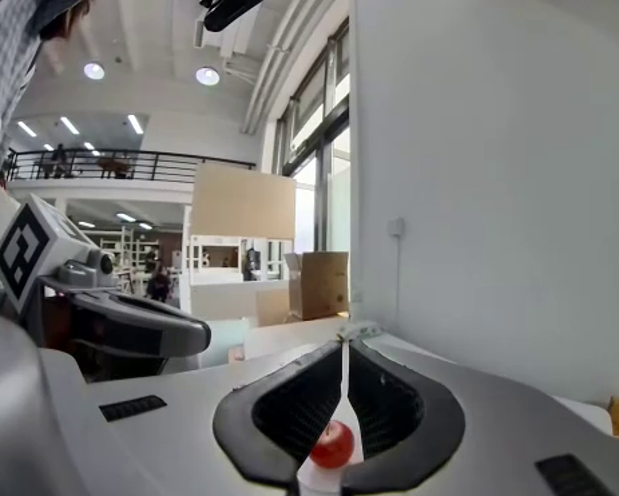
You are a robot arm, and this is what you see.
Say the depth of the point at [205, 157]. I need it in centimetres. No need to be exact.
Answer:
462
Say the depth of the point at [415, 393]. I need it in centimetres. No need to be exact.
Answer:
5
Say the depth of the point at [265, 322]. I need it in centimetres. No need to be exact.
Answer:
184
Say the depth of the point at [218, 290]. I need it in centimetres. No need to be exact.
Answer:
169
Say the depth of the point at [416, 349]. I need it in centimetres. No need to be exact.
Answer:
63
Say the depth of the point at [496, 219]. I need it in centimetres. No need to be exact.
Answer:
48
